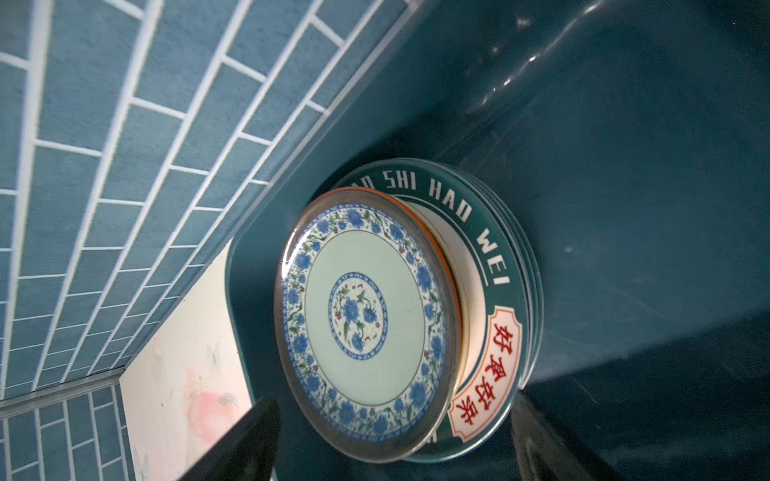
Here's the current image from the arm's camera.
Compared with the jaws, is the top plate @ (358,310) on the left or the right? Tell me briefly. Left for the top plate @ (358,310).
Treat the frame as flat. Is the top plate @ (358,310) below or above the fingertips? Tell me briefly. In the frame, the top plate @ (358,310) is above the fingertips.
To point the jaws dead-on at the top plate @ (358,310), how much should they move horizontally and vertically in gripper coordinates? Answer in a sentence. Move the gripper 0.8 inches left and 1.1 inches down.
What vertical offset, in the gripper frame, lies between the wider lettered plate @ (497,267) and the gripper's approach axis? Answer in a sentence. Move 0.7 inches up.
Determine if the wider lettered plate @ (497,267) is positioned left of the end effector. Nope.
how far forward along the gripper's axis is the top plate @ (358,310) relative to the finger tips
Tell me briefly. 3.3 inches in the pointing direction.
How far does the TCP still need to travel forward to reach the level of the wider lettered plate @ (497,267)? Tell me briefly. Approximately 2.4 inches.
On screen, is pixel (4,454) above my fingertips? Nope.
